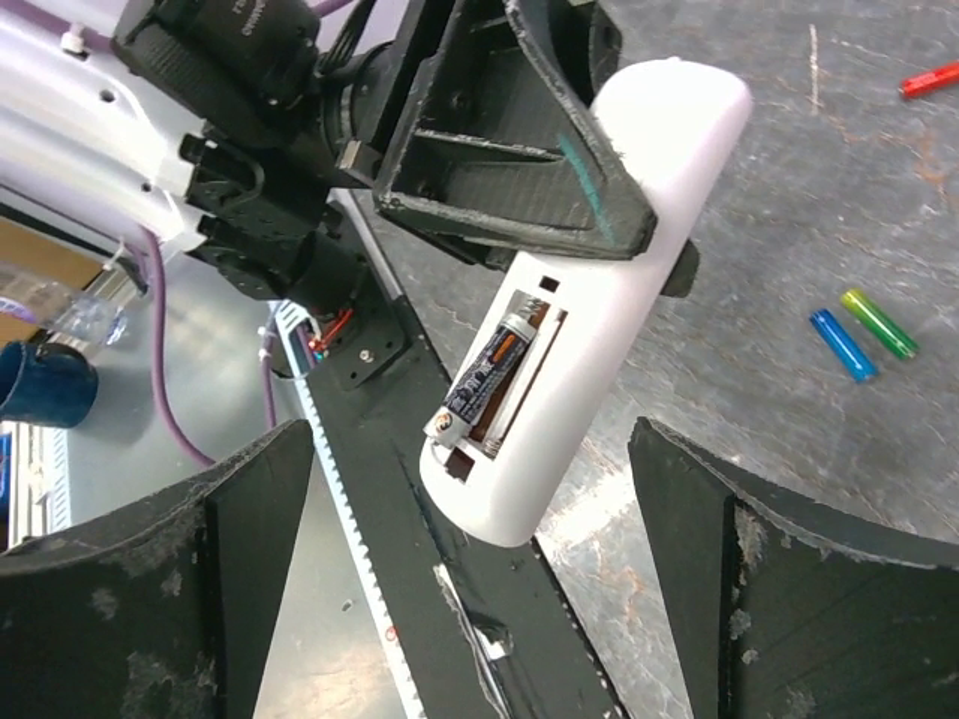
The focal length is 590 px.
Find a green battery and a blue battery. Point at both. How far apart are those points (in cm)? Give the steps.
Green battery: at (854, 300), depth ≈ 30.2 cm
Blue battery: at (827, 325), depth ≈ 30.6 cm
Difference in the image plane ≈ 1.8 cm
Depth difference = 30.6 − 30.2 = 0.4 cm
Distance = √(difference in the image plane² + depth difference²) = √(1.8² + 0.4²) = 1.8 cm
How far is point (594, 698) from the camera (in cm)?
31.4
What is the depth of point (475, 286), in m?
0.450
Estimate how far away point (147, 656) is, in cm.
7.5
